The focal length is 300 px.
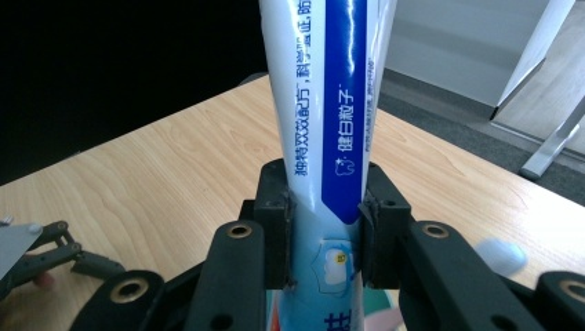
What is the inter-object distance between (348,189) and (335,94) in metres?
0.025

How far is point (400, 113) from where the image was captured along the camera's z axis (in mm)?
1541

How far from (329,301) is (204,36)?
2.457ft

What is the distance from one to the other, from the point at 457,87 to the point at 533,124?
382mm

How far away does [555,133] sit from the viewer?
1291 millimetres

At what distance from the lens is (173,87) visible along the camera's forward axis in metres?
0.718

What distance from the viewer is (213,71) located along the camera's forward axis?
30.37 inches

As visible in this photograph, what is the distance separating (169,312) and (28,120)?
702 mm

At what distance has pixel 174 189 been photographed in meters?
0.359

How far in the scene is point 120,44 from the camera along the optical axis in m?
0.600

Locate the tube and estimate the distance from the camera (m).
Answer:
(331, 117), 0.077 m

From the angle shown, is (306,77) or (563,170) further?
(563,170)

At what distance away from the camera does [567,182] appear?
3.859 feet

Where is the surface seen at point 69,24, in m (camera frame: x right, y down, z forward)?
(-0.396, -0.252, 0.530)

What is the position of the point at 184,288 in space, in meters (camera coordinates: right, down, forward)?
(-0.023, 0.027, 0.064)

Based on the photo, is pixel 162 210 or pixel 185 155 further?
pixel 185 155

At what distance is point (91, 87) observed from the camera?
23.81 inches
